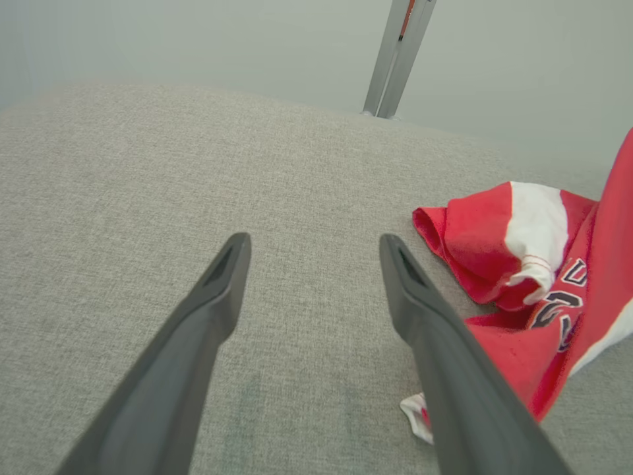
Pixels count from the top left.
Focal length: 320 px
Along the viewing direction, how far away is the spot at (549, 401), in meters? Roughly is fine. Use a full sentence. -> The distance between the lens and the spot at (549, 401) is 0.14 meters.
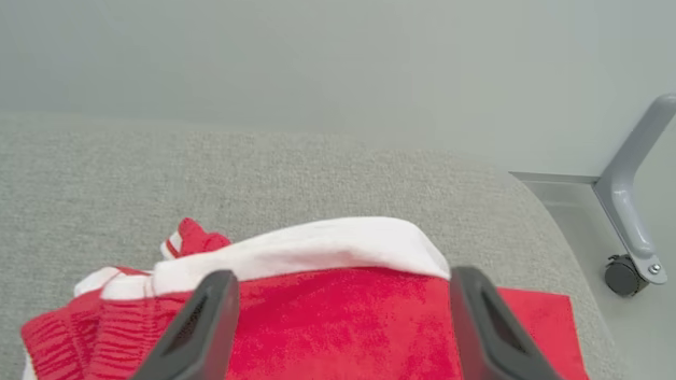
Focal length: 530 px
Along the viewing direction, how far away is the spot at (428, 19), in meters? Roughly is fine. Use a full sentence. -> The distance between the lens and the spot at (428, 19) is 0.65 meters.
